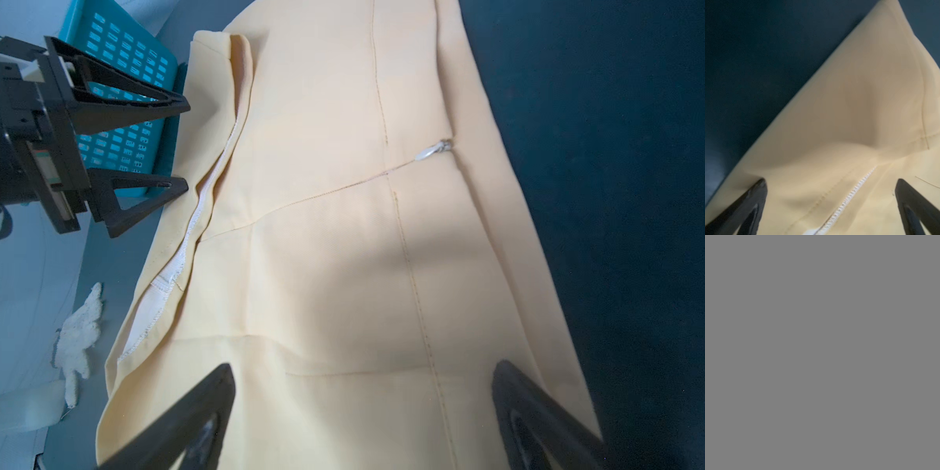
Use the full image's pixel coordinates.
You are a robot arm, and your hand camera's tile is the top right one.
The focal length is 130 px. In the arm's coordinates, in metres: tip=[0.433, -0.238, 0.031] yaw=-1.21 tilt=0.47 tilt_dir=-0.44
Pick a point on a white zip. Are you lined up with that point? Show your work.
White zip: at (841, 208)
Spot straight below the gripper: (821, 174)
Gap right in the picture: about 0.022 m
Gap up in the picture: about -0.039 m
Picture right, in the arm's axes = (cos(yaw), sin(yaw)) = (cos(-1.21), sin(-1.21)) = (0.353, -0.936)
Picture up, in the arm's axes = (-sin(yaw), cos(yaw)) = (0.936, 0.353)
Move = gap right * picture right + gap up * picture up = 0.022 * (0.353, -0.936) + (-0.039) * (0.936, 0.353) = (-0.029, -0.034) m
Target = tip + move = (0.433, -0.238) + (-0.029, -0.034) = (0.404, -0.272) m
Distance to move = sqrt((-0.029)^2 + (-0.034)^2) = 0.045 m
Lined up (within 0.02 m)? 0.045 >= 0.02, so no
